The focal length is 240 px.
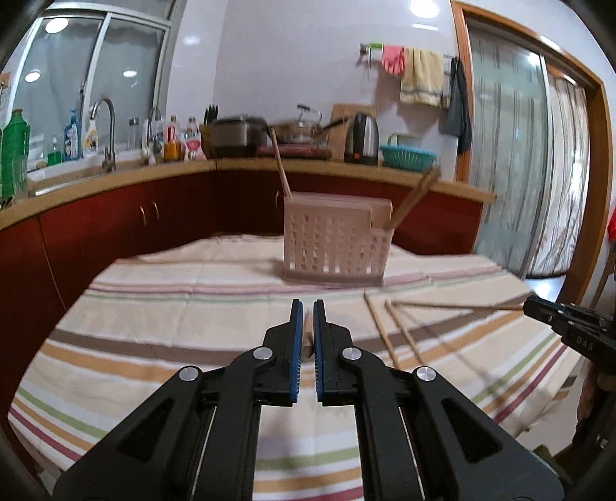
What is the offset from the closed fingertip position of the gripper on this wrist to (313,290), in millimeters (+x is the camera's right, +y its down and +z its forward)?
(8, 36, 268)

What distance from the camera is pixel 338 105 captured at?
3.946ft

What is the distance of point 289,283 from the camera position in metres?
0.415

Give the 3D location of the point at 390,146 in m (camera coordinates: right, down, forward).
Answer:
(0.376, -0.471, 0.974)

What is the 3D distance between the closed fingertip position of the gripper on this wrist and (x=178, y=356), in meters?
0.210

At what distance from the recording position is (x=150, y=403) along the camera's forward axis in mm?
48

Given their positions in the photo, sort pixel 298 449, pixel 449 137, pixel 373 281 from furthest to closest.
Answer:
pixel 449 137 > pixel 373 281 > pixel 298 449

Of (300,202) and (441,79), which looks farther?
(441,79)

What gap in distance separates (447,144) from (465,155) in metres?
0.231

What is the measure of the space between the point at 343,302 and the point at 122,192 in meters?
0.715

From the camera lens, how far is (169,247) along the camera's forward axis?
2.637ft

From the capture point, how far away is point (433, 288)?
1.363 feet

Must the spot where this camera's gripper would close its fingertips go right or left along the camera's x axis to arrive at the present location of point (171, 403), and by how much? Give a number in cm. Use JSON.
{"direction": "left", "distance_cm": 4.2}

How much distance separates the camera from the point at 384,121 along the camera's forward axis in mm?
1166

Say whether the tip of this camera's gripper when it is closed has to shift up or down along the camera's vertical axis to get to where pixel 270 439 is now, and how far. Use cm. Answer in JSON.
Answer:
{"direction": "down", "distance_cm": 13.5}

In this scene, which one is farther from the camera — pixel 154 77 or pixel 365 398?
pixel 154 77

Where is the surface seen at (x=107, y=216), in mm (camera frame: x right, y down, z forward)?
(-608, -98, 524)

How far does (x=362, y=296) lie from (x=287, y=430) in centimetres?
25.8

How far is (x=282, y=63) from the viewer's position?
1213 mm

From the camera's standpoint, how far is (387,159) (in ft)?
3.446

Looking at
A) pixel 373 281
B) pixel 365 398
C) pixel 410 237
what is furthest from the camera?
pixel 410 237

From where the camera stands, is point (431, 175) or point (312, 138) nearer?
point (431, 175)

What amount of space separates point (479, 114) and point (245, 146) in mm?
1521

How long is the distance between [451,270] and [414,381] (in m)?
0.535

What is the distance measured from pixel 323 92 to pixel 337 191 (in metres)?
0.835

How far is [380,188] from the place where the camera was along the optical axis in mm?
774

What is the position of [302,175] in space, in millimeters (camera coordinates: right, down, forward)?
(-25, -273, 857)
